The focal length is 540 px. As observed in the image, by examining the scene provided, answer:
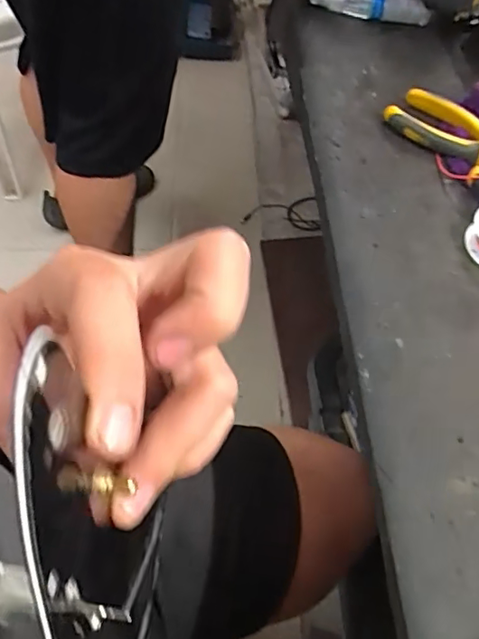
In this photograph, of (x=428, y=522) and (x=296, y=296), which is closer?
(x=428, y=522)

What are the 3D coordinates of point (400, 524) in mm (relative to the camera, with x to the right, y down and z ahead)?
(92, 116, 310)

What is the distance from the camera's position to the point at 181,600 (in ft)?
1.504

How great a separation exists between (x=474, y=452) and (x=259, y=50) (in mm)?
1617

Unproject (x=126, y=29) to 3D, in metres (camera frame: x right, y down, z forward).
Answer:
(-0.151, -0.386, 0.714)

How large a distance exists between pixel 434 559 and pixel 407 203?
271 millimetres

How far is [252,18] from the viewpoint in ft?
6.200

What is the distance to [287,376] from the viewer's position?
3.909ft

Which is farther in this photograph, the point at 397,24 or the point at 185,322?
the point at 397,24

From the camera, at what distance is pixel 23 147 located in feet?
4.485

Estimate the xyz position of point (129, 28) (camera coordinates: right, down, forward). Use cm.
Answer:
(-14.5, -38.5, 70.9)

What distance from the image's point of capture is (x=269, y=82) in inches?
65.97

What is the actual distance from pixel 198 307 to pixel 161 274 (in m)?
0.028

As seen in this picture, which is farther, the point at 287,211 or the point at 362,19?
the point at 287,211

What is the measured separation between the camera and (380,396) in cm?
35.2

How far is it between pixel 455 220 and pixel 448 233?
0.017 m

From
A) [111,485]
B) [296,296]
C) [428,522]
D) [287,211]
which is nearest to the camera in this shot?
[111,485]

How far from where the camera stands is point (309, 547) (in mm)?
540

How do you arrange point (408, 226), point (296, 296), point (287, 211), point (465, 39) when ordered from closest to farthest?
point (408, 226)
point (465, 39)
point (296, 296)
point (287, 211)

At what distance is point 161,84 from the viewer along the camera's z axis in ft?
2.574

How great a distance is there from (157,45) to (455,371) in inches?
23.62

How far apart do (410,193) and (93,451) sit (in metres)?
0.372

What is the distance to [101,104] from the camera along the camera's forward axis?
857 mm
